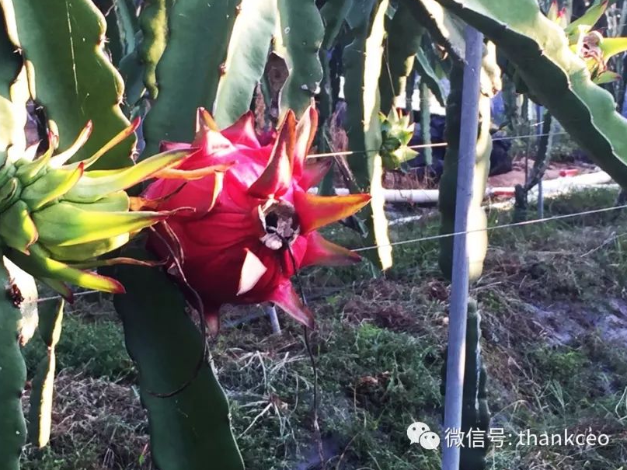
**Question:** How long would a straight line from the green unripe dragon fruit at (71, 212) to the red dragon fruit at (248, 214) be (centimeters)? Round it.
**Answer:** 10 cm

